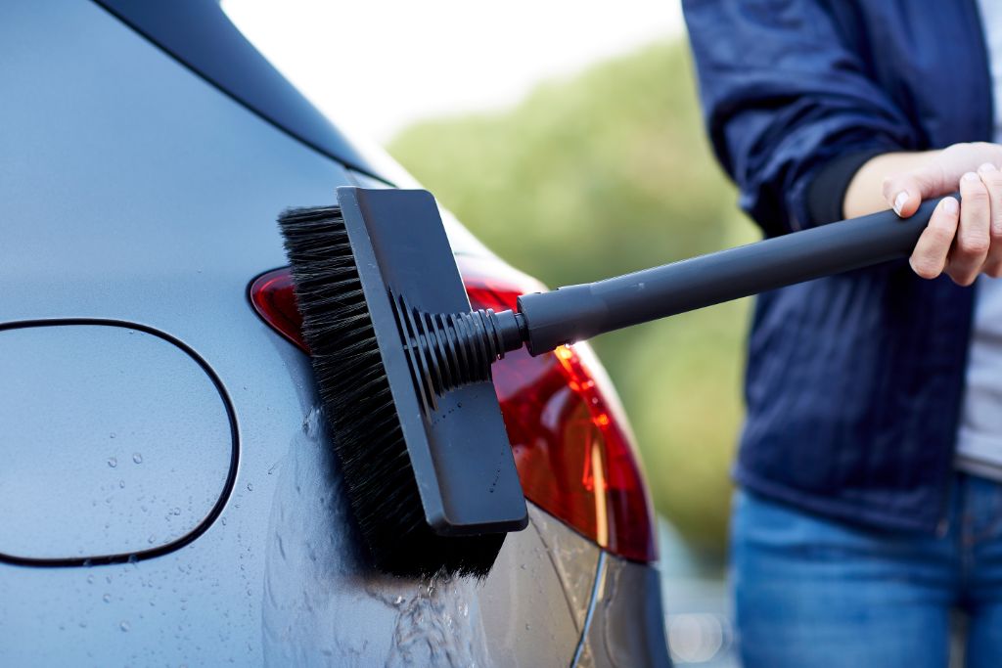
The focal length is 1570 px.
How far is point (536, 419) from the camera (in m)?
1.09
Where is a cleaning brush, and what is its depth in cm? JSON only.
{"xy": [449, 358], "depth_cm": 101.2}
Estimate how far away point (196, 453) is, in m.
0.97
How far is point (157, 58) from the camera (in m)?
1.07
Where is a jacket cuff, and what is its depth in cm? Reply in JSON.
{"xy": [834, 186], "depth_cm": 124.9}
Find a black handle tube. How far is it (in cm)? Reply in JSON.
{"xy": [716, 278], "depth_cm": 106.1}
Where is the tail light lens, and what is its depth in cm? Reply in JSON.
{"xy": [539, 416], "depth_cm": 109.6}
